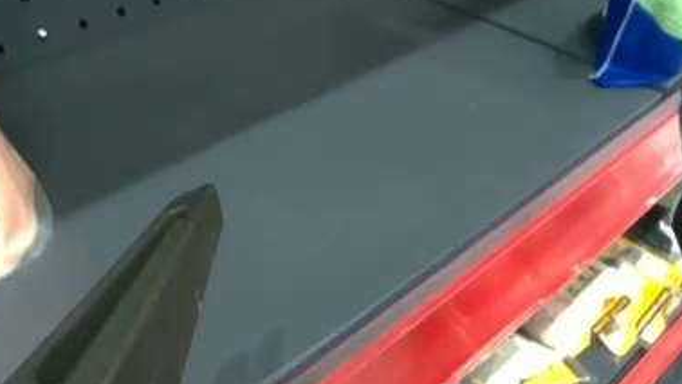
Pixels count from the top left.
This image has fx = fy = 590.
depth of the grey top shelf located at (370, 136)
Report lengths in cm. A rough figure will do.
31 centimeters

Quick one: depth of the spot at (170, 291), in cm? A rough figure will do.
11 centimeters

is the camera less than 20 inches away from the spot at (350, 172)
yes

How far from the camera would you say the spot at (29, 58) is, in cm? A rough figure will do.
40 centimeters

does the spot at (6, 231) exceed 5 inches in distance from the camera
yes

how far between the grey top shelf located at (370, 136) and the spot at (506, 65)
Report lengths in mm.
104 millimeters

